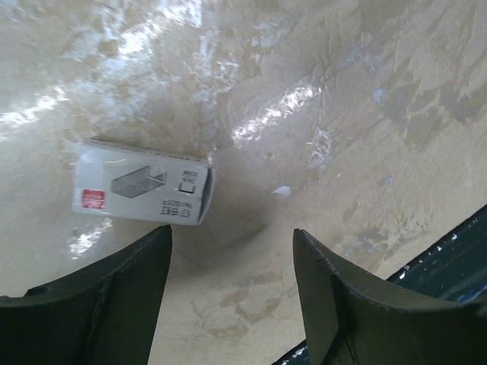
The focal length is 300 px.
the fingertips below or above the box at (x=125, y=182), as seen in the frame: below
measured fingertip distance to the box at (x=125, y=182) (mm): 55
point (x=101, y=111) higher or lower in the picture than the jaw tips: higher
